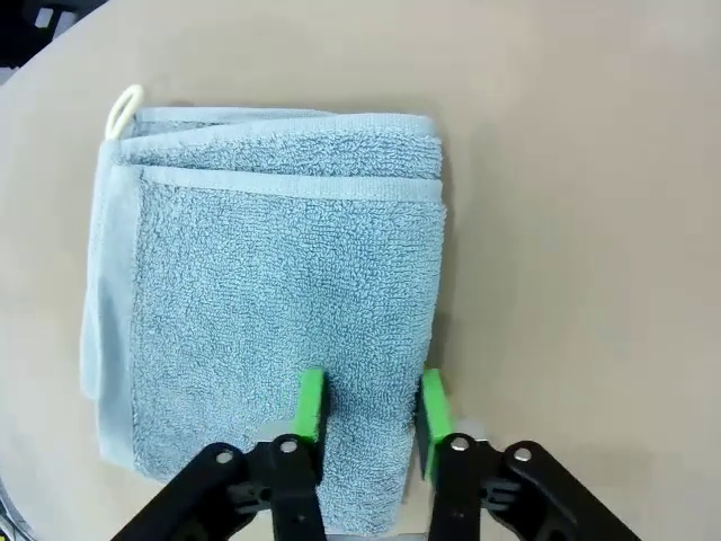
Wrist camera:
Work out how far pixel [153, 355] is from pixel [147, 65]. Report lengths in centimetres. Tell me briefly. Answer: Around 15.1 centimetres.
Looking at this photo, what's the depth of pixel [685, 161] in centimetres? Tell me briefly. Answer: It's about 11.3 centimetres away.
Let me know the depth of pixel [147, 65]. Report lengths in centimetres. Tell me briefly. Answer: Roughly 17.8 centimetres from the viewpoint.
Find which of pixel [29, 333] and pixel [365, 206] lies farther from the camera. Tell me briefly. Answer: Probably pixel [29, 333].
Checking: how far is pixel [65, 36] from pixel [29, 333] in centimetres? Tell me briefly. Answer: roughly 24.1 centimetres
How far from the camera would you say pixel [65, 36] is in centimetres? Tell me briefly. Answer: It's about 19.8 centimetres away.
